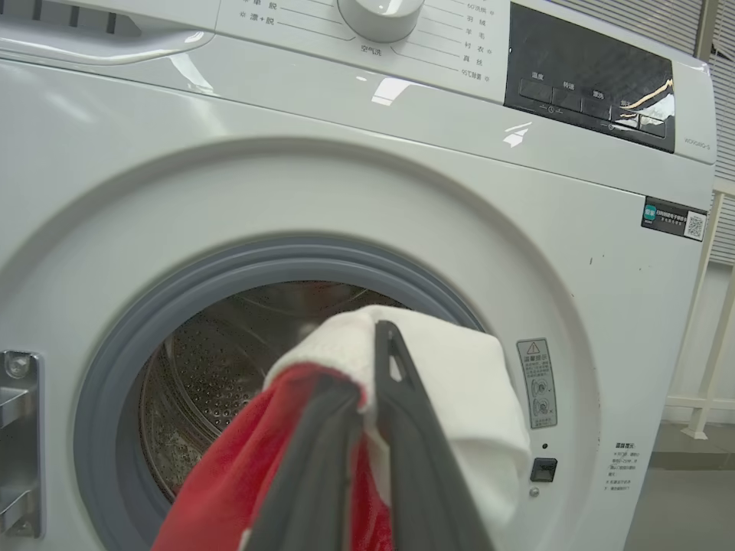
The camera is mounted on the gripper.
1. Depth ordering question: point (572,288) in front of point (166,164) relative to the camera? (yes/no)
No.
2. what is distance between point (166,164) and point (574,241)
Tell me briefly.
They're about 27.9 centimetres apart.
3. camera to point (553,45) distance pls
Tell me briefly.
Roughly 26.2 centimetres.
4. Please tell me the depth of point (71,296) as seen from the camera. Tell me briefly.
Roughly 22.6 centimetres from the viewpoint.
5. Does point (551,373) sit beyond the 10 centimetres mark from the camera? (yes/no)
Yes.
6. Estimate the distance between the camera and point (574,241). Tell me briefly.
27.0 centimetres or so.
7. What distance is there between point (553,45) and point (551,373)? Tell me briefly.
They're about 24.9 centimetres apart.
8. Depth reading at point (16,469)? Tell me briefly.
Depth: 23.3 centimetres.
